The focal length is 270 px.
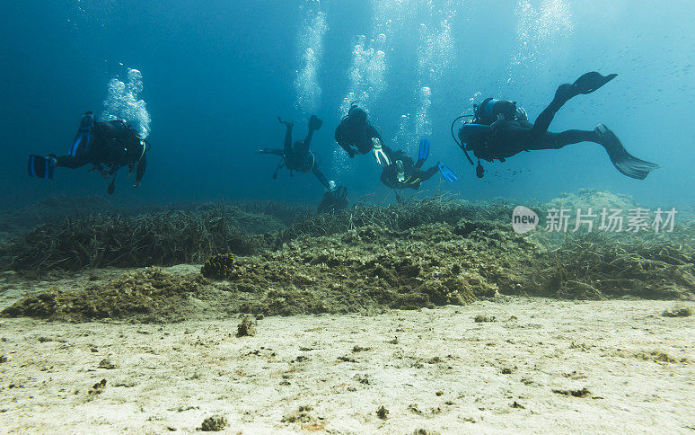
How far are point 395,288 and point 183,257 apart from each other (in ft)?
12.1

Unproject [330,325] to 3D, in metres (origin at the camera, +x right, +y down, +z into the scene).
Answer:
(-0.16, 1.09, 2.75)

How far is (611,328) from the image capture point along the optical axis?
2.29m

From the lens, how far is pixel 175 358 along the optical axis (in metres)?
2.00

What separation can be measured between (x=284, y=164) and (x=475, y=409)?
1285 centimetres

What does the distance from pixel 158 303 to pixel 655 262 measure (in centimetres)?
631

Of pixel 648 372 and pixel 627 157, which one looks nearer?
pixel 648 372

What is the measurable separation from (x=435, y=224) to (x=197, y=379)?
5200 millimetres

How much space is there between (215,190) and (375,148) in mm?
34585

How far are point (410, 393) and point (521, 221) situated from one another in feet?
21.5

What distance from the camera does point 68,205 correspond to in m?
13.5

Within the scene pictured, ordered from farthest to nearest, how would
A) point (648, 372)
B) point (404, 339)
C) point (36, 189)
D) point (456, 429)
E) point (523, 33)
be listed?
1. point (523, 33)
2. point (36, 189)
3. point (404, 339)
4. point (648, 372)
5. point (456, 429)

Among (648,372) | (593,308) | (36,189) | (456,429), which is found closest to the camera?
(456,429)

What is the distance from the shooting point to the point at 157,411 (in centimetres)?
134

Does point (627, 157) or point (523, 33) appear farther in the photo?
point (523, 33)

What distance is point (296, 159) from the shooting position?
41.4ft

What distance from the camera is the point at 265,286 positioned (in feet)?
11.9

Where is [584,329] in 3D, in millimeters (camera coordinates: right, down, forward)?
(2035, 964, 2311)

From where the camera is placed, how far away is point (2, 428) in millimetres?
1160

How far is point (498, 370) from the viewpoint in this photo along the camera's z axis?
1656mm

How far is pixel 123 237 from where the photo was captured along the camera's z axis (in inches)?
182

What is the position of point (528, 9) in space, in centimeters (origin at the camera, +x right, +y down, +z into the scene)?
(4601, -5271, 6920)

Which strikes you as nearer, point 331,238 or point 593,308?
point 593,308
